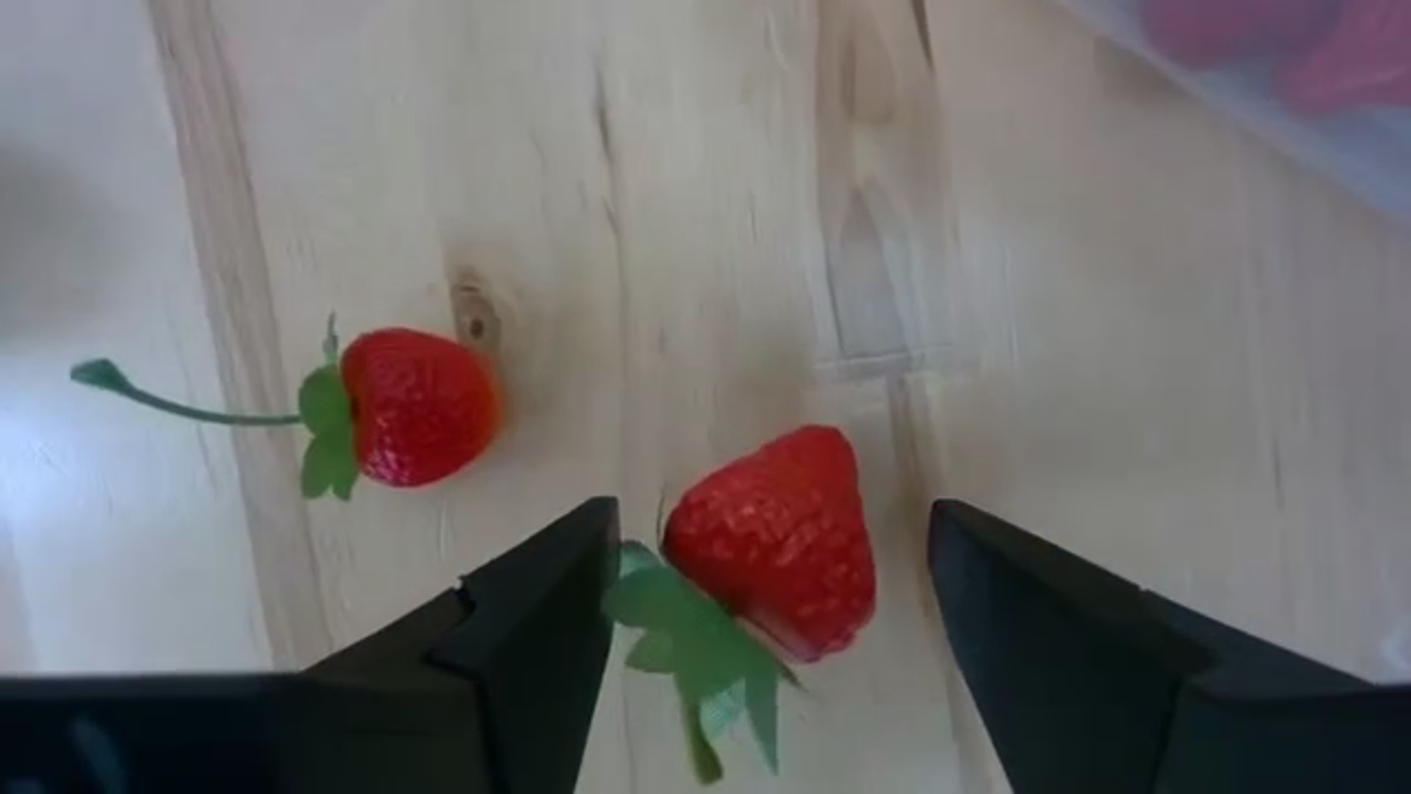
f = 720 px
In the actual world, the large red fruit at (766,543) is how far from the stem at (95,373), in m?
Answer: 0.128 m
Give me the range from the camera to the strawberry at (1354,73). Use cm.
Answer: 10.4 cm
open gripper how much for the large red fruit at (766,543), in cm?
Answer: 2.8 cm
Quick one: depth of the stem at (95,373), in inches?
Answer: 5.1 in
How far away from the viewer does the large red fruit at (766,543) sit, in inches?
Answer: 3.8 in
